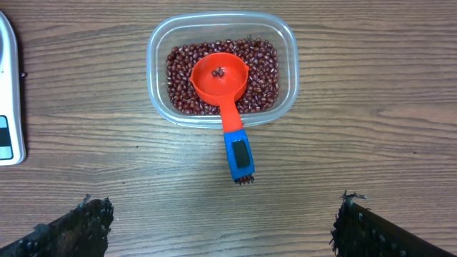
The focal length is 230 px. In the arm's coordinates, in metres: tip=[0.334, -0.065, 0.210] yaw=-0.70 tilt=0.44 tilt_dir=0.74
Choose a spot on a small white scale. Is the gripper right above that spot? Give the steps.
Small white scale: at (11, 140)
Going straight down, the gripper lands at: (217, 154)
Error right in the image ≈ -0.255 m
Error up in the image ≈ 0.020 m
Image right, in the arm's axes = (cos(yaw), sin(yaw)) = (cos(-0.70), sin(-0.70)) = (0.765, -0.644)
Image up, in the arm's axes = (-sin(yaw), cos(yaw)) = (0.644, 0.765)
Move = error right × image right + error up × image up = -0.255 × (0.765, -0.644) + 0.020 × (0.644, 0.765) = (-0.182, 0.180) m
Target = tip + move = (0.334, -0.065) + (-0.182, 0.180) = (0.152, 0.115) m
Distance to move = √((-0.182)² + 0.180²) = 0.256 m
Lined up (within 0.02 m)? 0.256 ≥ 0.02, so no
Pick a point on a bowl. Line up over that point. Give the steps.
Bowl: at (196, 28)
Going straight down, the gripper lands at: (217, 154)
Error right in the image ≈ -0.026 m
Error up in the image ≈ 0.144 m
Image right, in the arm's axes = (cos(yaw), sin(yaw)) = (cos(-0.70), sin(-0.70)) = (0.765, -0.644)
Image up, in the arm's axes = (-sin(yaw), cos(yaw)) = (0.644, 0.765)
Move = error right × image right + error up × image up = -0.026 × (0.765, -0.644) + 0.144 × (0.644, 0.765) = (0.073, 0.127) m
Target = tip + move = (0.334, -0.065) + (0.073, 0.127) = (0.407, 0.062) m
Distance to move = √(0.073² + 0.127²) = 0.146 m
Lined up already (within 0.02 m)? 0.146 ≥ 0.02, so no
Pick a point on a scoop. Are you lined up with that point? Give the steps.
Scoop: at (219, 90)
Going straight down, the gripper lands at: (217, 154)
Error right in the image ≈ 0.000 m
Error up in the image ≈ 0.079 m
Image right, in the arm's axes = (cos(yaw), sin(yaw)) = (cos(-0.70), sin(-0.70)) = (0.765, -0.644)
Image up, in the arm's axes = (-sin(yaw), cos(yaw)) = (0.644, 0.765)
Move = error right × image right + error up × image up = 0.000 × (0.765, -0.644) + 0.079 × (0.644, 0.765) = (0.051, 0.060) m
Target = tip + move = (0.334, -0.065) + (0.051, 0.060) = (0.385, -0.005) m
Distance to move = √(0.051² + 0.060²) = 0.079 m
Lined up (within 0.02 m)? 0.079 ≥ 0.02, so no
